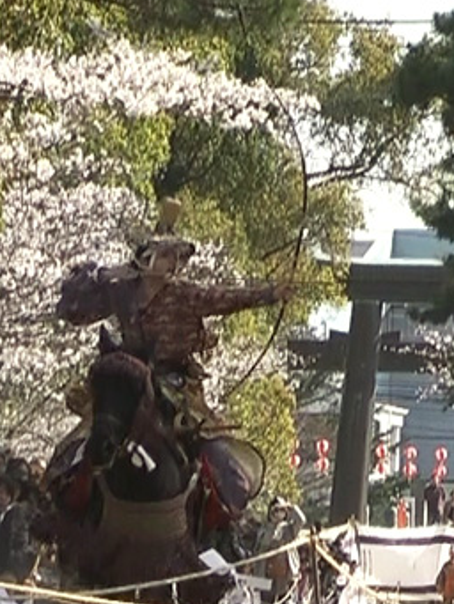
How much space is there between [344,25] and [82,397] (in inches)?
1355

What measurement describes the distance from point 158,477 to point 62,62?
16098 millimetres

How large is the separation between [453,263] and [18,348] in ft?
19.6

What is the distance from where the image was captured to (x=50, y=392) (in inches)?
1624

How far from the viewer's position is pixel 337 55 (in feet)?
179

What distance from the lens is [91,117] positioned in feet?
110

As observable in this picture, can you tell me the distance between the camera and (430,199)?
120 ft

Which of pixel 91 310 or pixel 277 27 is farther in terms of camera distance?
pixel 277 27

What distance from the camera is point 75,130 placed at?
34078mm

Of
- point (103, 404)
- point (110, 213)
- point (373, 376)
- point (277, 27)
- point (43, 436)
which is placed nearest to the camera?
point (103, 404)

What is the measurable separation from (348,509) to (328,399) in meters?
28.6

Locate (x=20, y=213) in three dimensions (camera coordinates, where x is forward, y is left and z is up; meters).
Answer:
(34.12, 2.36, 1.01)

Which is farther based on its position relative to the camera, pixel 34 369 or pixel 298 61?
pixel 298 61

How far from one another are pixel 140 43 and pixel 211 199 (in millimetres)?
14096

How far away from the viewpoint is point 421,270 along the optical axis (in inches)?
2065

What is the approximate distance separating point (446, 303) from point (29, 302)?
17.3 feet

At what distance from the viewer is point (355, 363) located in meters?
49.9

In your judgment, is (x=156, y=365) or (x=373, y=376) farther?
(x=373, y=376)

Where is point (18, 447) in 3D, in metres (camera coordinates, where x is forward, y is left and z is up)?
(40.89, 2.86, -2.00)

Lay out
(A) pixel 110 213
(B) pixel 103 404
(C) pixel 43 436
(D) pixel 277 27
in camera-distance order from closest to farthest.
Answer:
(B) pixel 103 404 → (D) pixel 277 27 → (A) pixel 110 213 → (C) pixel 43 436

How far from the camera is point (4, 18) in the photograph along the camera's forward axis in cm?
3154

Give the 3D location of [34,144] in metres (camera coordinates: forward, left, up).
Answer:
(33.49, 2.16, 1.77)

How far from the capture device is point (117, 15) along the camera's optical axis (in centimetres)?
3063
